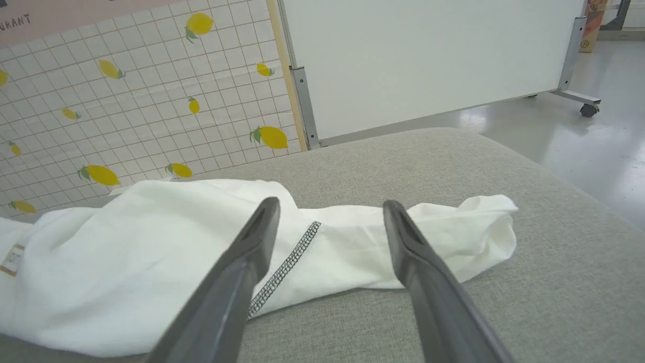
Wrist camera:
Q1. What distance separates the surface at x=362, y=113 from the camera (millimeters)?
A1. About 1083 millimeters from the camera.

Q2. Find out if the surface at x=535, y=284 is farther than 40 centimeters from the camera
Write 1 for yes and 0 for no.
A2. 0

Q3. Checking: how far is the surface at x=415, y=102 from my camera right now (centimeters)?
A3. Approximately 109.2 centimeters.

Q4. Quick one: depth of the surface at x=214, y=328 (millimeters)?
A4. Approximately 62 millimeters.

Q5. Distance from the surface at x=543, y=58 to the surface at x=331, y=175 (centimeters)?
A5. I'd say 127.8 centimeters.

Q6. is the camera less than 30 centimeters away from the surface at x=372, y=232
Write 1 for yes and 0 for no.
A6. 1

